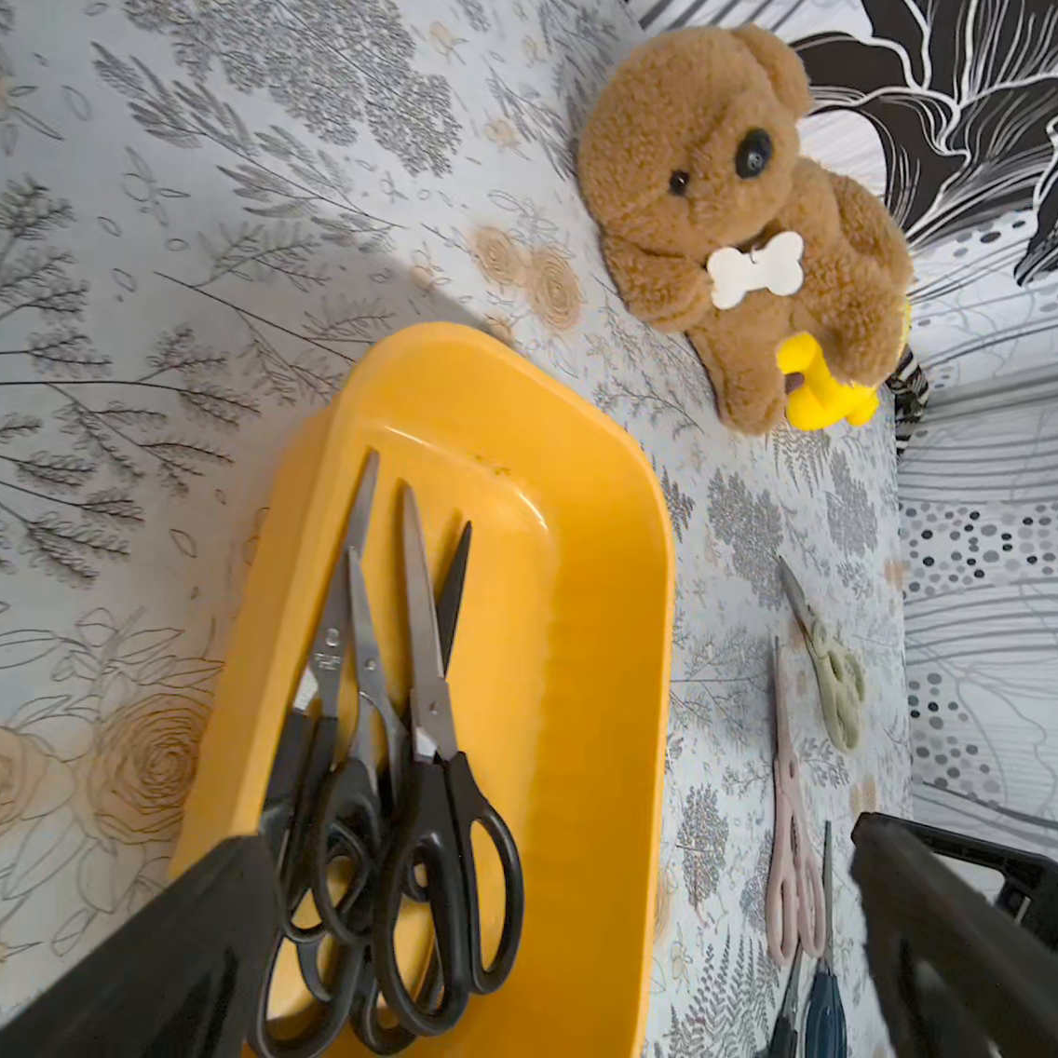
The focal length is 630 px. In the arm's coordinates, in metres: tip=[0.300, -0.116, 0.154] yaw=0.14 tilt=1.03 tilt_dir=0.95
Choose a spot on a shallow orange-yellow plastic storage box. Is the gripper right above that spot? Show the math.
Shallow orange-yellow plastic storage box: pixel (513, 458)
Where the gripper would land: (191, 752)
Gap right in the picture ~ 0.114 m
Gap up in the picture ~ 0.105 m
Picture right, in the arm's axes = (cos(yaw), sin(yaw)) = (cos(0.14), sin(0.14)) = (0.990, 0.140)
Picture up, in the arm's axes = (-sin(yaw), cos(yaw)) = (-0.140, 0.990)
Move = gap right * picture right + gap up * picture up = 0.114 * (0.990, 0.140) + 0.105 * (-0.140, 0.990) = (0.098, 0.120) m
Goal = tip + move = (0.300, -0.116) + (0.098, 0.120) = (0.398, 0.004) m
Distance to move = sqrt(0.098**2 + 0.120**2) = 0.155 m
Lined up (within 0.02 m)? 0.155 >= 0.02, so no
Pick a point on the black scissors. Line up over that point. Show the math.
Black scissors: pixel (444, 804)
Where the gripper would land: (191, 752)
Gap right in the picture ~ 0.072 m
Gap up in the picture ~ -0.021 m
Picture right, in the arm's axes = (cos(yaw), sin(yaw)) = (cos(0.14), sin(0.14)) = (0.990, 0.140)
Picture up, in the arm's axes = (-sin(yaw), cos(yaw)) = (-0.140, 0.990)
Move = gap right * picture right + gap up * picture up = 0.072 * (0.990, 0.140) + (-0.021) * (-0.140, 0.990) = (0.074, -0.011) m
Goal = tip + move = (0.300, -0.116) + (0.074, -0.011) = (0.374, -0.127) m
Distance to move = sqrt(0.074**2 + (-0.011)**2) = 0.075 m
Lined up before moving (within 0.02 m)? 0.075 >= 0.02, so no
